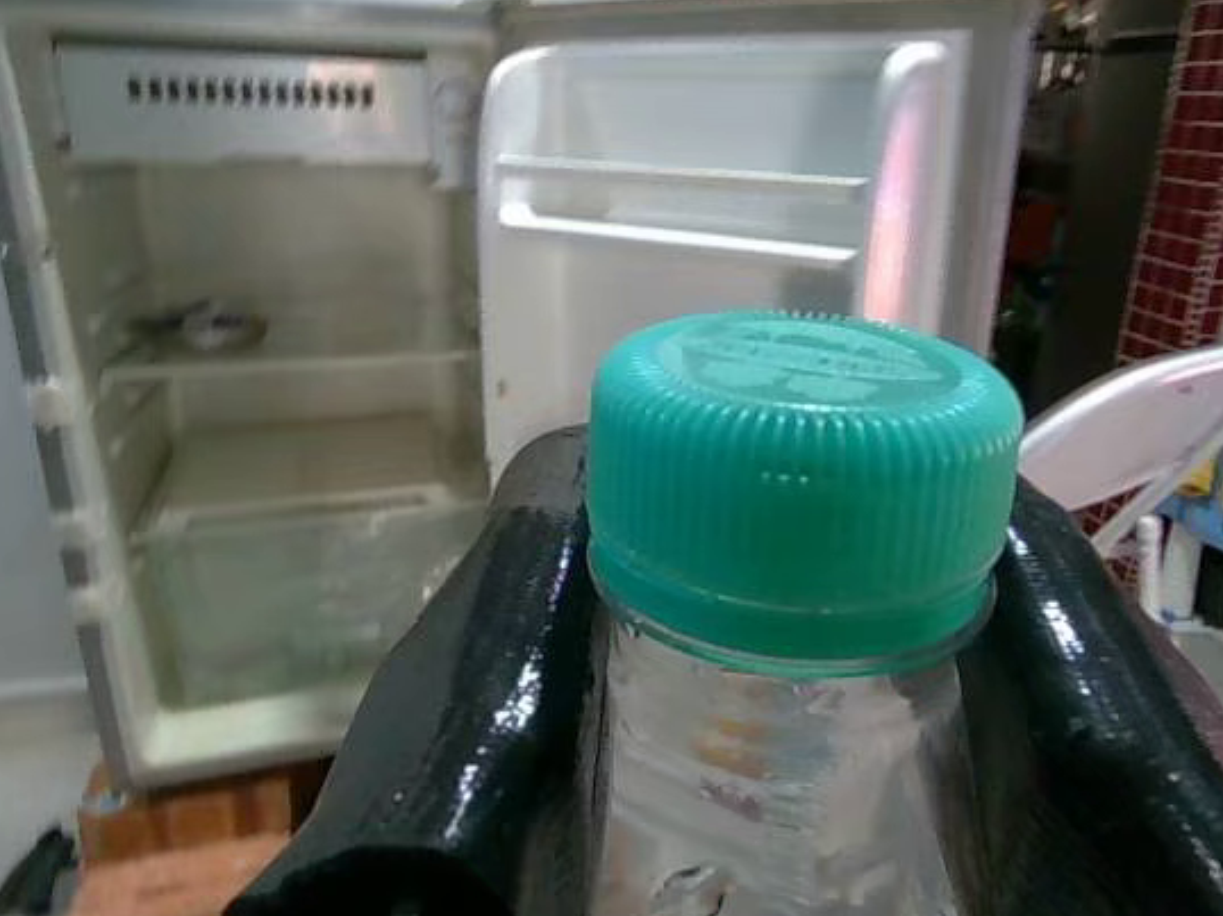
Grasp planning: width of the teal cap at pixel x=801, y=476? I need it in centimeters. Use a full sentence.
Edge to edge, the teal cap at pixel x=801, y=476 spans 3.1 centimeters.

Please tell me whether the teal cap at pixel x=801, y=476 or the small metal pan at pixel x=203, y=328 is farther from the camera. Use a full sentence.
Of the teal cap at pixel x=801, y=476 and the small metal pan at pixel x=203, y=328, the one farther from the camera is the small metal pan.

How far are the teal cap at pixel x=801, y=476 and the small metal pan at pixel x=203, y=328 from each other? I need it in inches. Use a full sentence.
The real-world distance between the teal cap at pixel x=801, y=476 and the small metal pan at pixel x=203, y=328 is approximately 40.9 inches.

